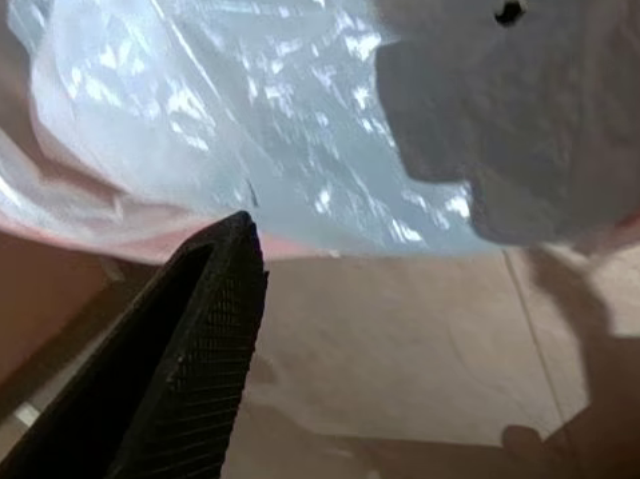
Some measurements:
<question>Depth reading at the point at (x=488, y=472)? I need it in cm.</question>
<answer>66.6</answer>
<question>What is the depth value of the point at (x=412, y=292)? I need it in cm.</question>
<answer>60.4</answer>
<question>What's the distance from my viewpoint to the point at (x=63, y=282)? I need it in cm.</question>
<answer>67.9</answer>
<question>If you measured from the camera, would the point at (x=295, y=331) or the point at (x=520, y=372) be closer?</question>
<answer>point at (x=520, y=372)</answer>
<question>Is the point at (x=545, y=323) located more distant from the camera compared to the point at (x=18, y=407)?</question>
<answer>No.</answer>
